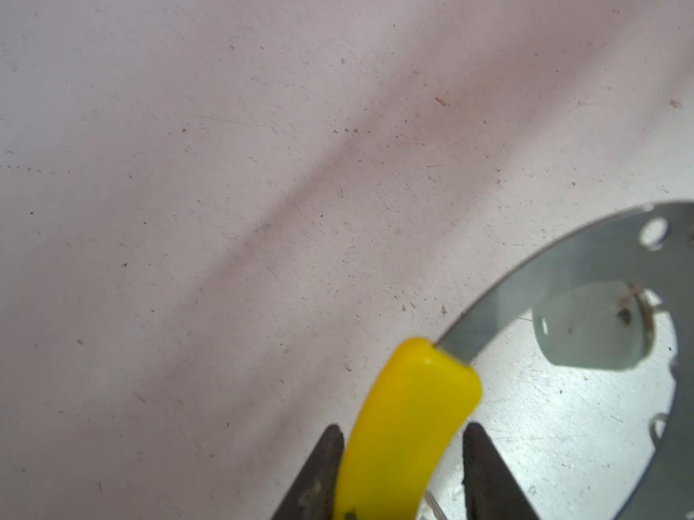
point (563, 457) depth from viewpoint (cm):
16
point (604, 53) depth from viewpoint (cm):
20
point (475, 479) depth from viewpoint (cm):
8
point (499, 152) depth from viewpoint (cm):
20
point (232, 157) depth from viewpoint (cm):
20
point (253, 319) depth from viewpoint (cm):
19
